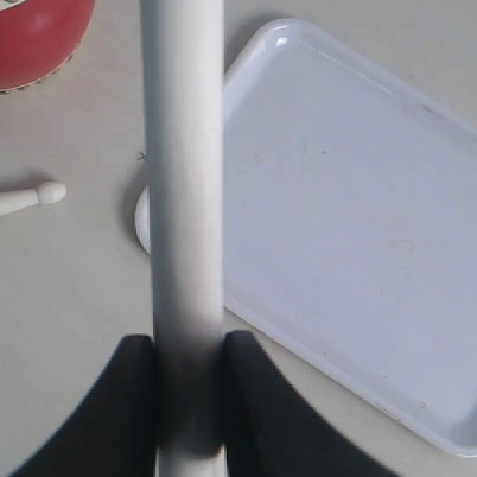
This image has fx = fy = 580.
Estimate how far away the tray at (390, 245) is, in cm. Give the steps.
Physical size ≈ 19.9 cm
Edge pixels: (302, 357), (454, 116)
Apparent size = sqrt((454 - 302)^2 + (357 - 116)^2) = 285 px
Distance from the camera = focal length * physical size / apparent size = 580 * 19.9 / 285 = 40.5 cm
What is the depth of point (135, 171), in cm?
37.9
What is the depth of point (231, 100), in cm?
39.3
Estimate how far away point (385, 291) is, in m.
0.38
